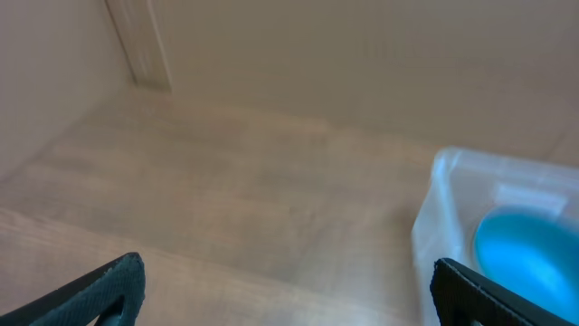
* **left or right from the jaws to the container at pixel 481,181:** right
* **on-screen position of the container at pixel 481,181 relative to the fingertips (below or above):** above
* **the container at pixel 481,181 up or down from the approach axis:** down
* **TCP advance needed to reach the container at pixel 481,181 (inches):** 10.8
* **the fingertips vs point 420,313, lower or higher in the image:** higher
